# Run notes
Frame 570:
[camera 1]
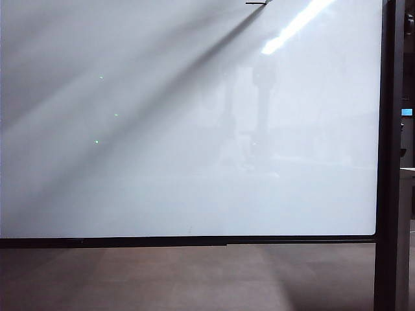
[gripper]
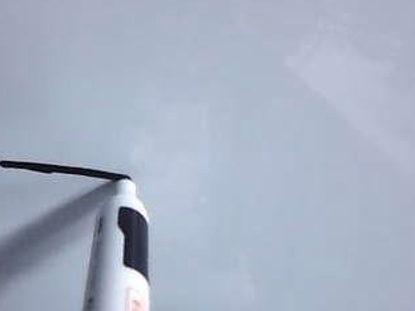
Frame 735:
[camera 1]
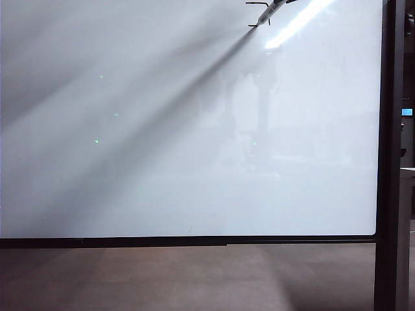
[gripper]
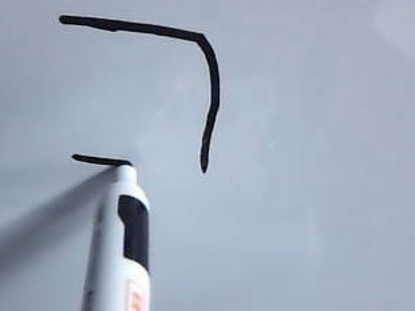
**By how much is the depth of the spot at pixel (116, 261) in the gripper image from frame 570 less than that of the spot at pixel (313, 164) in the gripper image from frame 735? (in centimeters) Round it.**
6cm.

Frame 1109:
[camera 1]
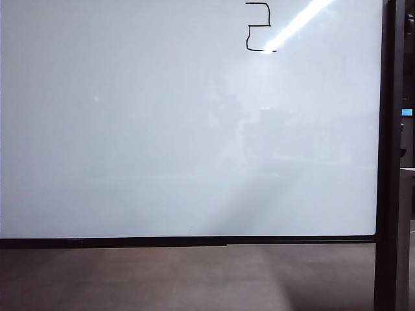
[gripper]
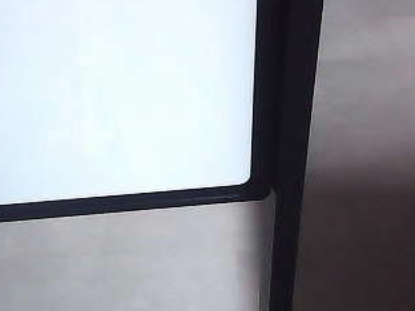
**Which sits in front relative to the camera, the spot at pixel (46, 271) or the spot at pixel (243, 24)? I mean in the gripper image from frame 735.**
The spot at pixel (243, 24).

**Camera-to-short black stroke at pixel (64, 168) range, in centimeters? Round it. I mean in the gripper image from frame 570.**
19cm.

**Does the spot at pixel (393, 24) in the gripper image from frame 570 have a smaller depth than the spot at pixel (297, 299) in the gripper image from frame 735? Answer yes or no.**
Yes.

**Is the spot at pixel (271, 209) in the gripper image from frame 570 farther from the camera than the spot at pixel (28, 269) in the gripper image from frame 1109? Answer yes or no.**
No.

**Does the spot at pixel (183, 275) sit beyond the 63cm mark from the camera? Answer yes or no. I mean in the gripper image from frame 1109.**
Yes.

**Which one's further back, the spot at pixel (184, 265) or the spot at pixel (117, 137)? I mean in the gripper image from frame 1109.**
The spot at pixel (184, 265).

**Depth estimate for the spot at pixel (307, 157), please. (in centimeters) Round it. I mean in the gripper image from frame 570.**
20cm.

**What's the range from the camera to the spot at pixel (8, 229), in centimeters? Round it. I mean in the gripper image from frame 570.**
20cm.

